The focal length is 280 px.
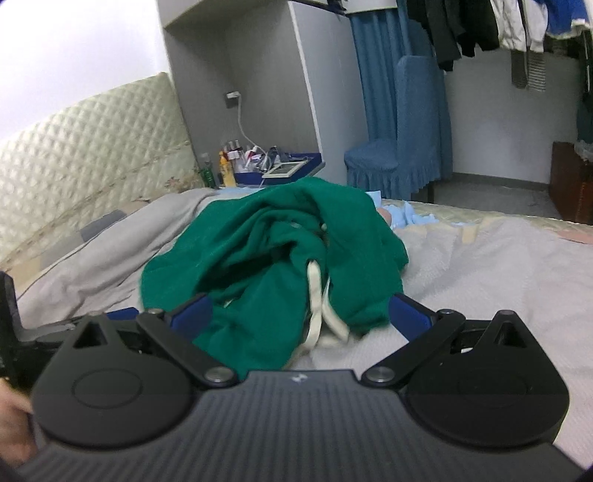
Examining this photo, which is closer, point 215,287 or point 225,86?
point 215,287

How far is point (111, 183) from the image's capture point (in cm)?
84.9

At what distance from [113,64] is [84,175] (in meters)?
0.499

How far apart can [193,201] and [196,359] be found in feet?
2.455

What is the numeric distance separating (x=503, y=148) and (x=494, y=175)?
0.237 m

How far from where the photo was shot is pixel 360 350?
28.0 centimetres

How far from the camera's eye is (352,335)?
12.60 inches

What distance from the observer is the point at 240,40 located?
3.807ft

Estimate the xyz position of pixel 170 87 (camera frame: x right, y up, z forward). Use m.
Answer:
(-0.568, 0.641, 1.002)

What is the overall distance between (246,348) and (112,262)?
475mm

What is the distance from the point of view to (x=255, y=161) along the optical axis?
1405 mm

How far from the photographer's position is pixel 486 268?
1.064ft

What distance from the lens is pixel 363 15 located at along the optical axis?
56.55 inches

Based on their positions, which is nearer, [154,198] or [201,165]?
[154,198]

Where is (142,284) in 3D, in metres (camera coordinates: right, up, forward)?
(-0.291, -0.097, 0.447)

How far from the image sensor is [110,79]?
803mm

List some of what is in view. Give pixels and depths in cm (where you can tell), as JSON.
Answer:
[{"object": "bedside table", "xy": [298, 175]}, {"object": "chair", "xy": [400, 148], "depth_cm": 123.8}, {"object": "bed", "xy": [482, 266], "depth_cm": 33.0}]

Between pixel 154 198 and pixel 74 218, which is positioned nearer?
pixel 74 218
